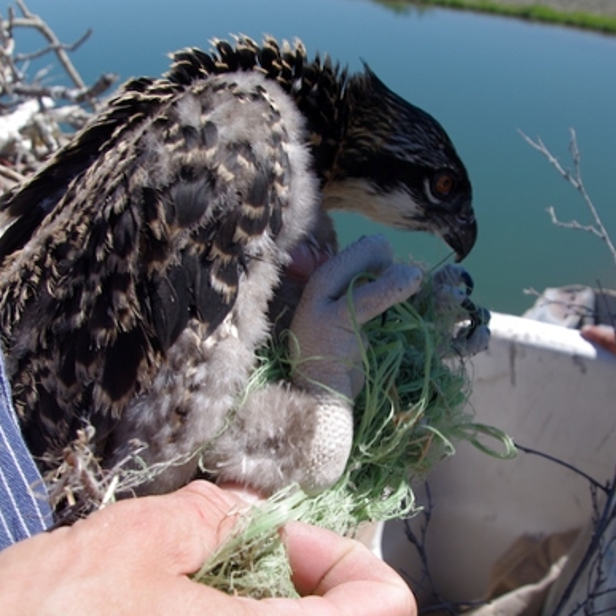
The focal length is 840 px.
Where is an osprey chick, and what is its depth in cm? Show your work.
Position in the image: (214, 261)
Endpoints: (27, 443), (385, 89)
Size in the image = sqrt((385 - 27)^2 + (443 - 89)^2) = 503 px
Actual size ≈ 26.0 cm
Distance = focal length * actual size / size in the image = 840 * 26.0 / 503 = 43.4 cm
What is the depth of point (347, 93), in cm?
57.6
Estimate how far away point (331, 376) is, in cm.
43.7
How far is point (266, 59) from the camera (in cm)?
52.6
